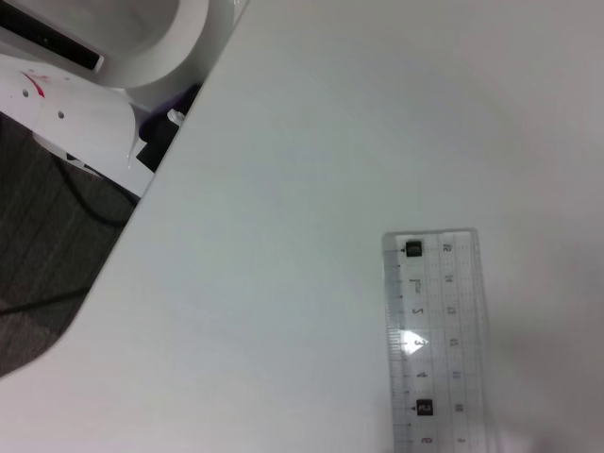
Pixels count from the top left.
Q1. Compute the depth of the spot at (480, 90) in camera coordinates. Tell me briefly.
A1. I'd estimate 7.2 in.

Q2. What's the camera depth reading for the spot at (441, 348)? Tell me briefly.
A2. 7.3 in or so.

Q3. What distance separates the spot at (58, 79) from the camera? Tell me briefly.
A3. Looks like 29.0 in.

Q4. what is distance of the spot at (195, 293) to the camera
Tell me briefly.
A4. Its depth is about 7.8 in.

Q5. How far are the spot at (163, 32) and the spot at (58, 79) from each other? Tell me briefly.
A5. About 7.5 in apart.

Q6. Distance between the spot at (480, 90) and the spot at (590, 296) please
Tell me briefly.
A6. Close to 2.9 in.

